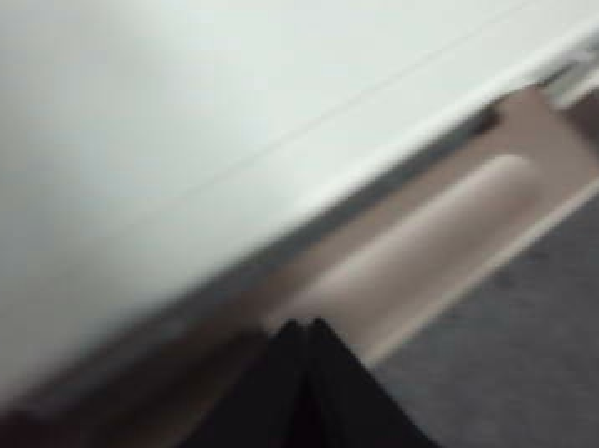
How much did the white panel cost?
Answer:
can't tell from the photo
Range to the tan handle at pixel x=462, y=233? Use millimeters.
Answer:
145 millimetres.
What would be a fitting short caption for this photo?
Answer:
Blurry close-up of a white panel and beige strip
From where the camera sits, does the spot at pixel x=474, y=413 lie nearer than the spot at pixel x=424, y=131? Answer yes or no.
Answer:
No.
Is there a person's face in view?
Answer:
no
